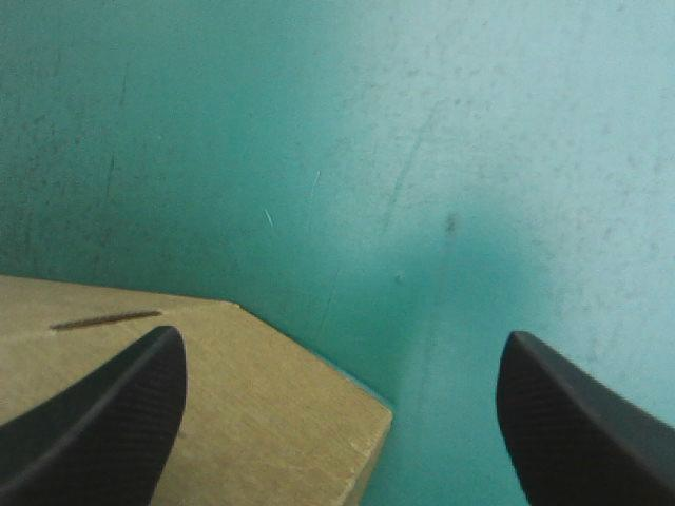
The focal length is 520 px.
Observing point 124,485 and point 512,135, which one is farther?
point 512,135

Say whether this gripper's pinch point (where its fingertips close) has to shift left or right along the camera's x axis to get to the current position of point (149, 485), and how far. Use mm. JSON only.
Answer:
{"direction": "left", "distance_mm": 38}

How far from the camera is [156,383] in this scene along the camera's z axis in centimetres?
10.4

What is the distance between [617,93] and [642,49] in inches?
0.82

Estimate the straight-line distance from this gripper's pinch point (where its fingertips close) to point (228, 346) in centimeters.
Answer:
10.9

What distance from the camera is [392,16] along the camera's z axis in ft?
0.837

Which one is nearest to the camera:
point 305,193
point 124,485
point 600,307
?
point 124,485

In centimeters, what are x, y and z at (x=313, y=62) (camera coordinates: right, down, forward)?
(-1.1, -8.5, 26.6)

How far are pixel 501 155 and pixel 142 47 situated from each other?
201mm

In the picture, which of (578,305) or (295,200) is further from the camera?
(295,200)

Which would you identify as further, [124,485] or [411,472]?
[411,472]

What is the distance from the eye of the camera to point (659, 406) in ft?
0.762

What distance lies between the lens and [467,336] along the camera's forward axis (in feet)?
0.828

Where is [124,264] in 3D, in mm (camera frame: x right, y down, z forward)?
(-120, 20, 299)

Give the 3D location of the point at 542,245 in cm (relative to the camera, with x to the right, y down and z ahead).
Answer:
(9.5, 0.8, 24.2)

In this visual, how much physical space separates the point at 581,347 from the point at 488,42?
0.147m

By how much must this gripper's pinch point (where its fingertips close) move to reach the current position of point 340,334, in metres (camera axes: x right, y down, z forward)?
(0.001, 0.023, 0.146)

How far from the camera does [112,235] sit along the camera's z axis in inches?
11.82

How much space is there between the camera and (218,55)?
0.916ft

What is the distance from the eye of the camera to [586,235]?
0.237m

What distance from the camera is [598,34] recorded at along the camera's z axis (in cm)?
23.3

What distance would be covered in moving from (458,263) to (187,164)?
0.154 m

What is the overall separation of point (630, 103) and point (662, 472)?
0.204m

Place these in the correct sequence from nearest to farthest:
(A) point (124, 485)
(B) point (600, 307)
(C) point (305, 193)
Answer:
(A) point (124, 485), (B) point (600, 307), (C) point (305, 193)

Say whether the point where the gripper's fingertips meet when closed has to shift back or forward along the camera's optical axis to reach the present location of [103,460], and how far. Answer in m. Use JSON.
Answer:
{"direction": "back", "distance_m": 0.038}

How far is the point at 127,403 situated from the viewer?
0.302 feet
